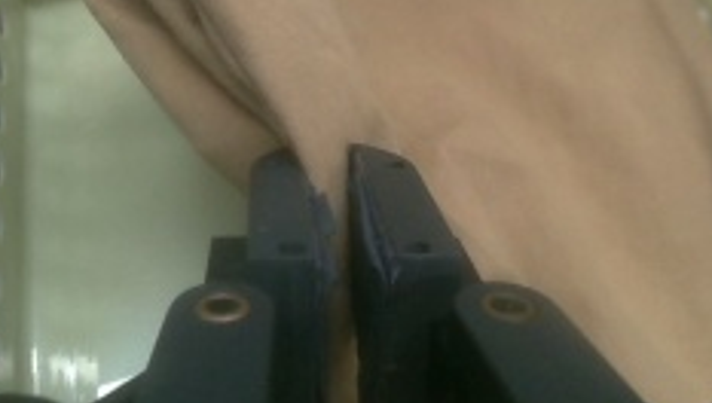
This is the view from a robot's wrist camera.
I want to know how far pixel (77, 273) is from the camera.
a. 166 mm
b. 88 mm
a
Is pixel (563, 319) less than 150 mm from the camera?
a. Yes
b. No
a
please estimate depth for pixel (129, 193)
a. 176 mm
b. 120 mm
a
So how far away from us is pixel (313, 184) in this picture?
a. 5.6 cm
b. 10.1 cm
b
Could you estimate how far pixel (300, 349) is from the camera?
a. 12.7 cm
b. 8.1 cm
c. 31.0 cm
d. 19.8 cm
b
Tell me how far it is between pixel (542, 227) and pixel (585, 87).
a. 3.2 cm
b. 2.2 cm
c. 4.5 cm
c
